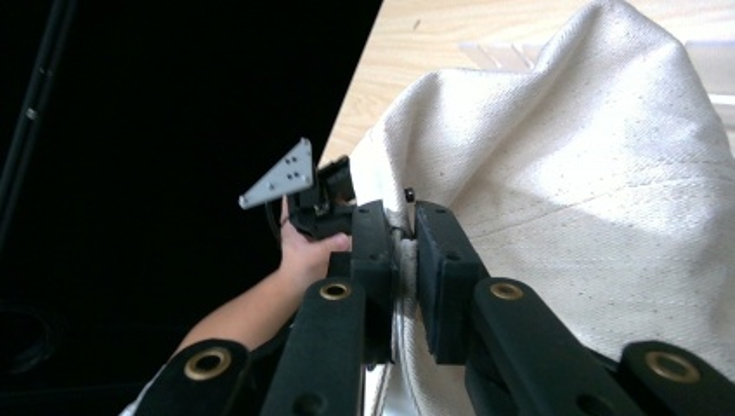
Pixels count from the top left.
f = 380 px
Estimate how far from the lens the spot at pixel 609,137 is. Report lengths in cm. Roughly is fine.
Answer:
~16 cm
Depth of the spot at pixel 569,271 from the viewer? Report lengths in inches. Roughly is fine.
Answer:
~7 in
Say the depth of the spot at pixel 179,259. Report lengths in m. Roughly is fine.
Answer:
~1.14 m
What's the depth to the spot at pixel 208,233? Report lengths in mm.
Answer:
~1156 mm
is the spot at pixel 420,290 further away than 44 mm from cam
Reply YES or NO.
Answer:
YES
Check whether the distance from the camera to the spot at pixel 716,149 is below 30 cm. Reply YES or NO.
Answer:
YES
